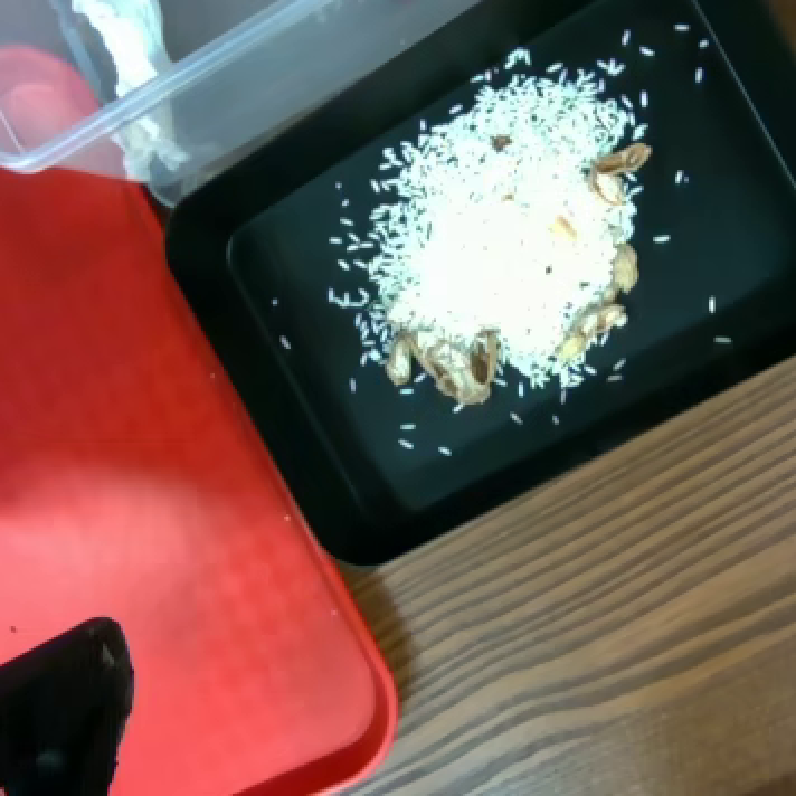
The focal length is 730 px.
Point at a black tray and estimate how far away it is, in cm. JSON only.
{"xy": [774, 222], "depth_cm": 31.8}
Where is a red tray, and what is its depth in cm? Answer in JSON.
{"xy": [23, 479], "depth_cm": 39.1}
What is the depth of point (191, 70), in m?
0.252
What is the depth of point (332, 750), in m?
0.378
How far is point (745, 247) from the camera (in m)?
0.321
